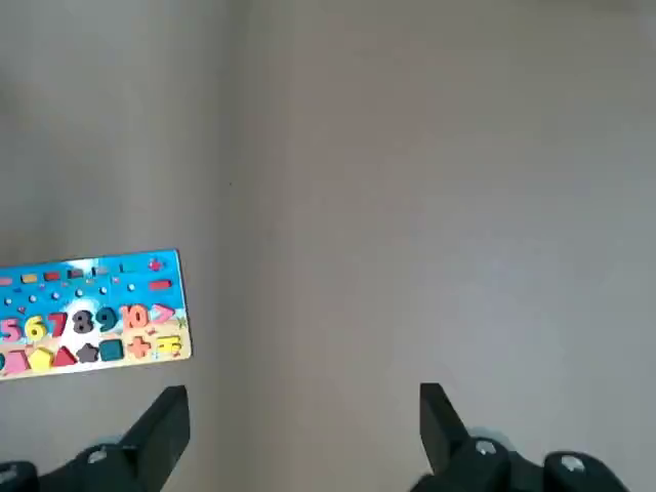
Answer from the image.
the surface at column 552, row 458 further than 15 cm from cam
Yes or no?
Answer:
no
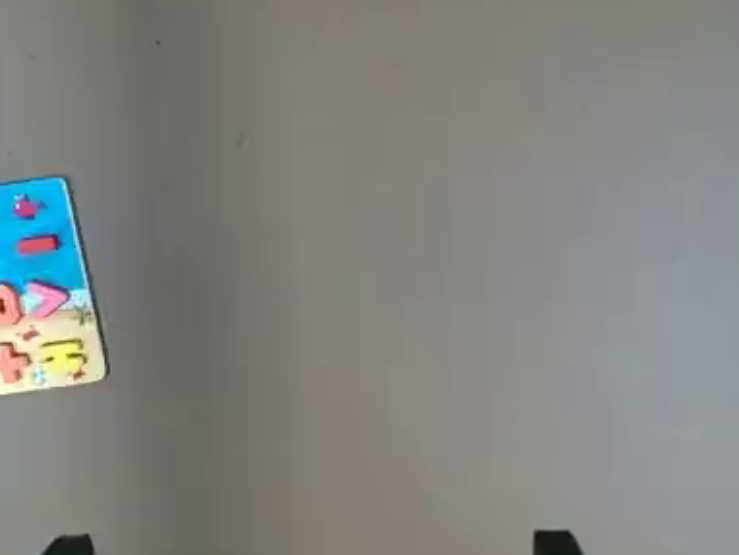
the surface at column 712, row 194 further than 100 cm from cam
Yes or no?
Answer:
no
